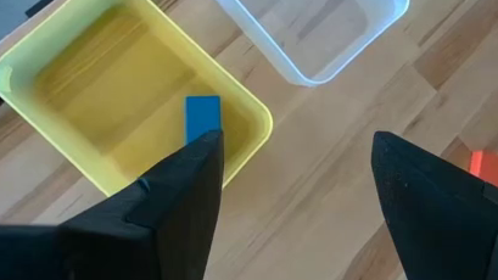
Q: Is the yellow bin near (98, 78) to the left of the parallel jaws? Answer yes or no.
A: yes
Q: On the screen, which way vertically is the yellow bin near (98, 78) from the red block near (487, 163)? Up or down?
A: up
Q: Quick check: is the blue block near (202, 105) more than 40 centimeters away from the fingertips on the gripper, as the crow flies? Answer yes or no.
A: no
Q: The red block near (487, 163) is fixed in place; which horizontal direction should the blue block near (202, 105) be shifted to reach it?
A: right
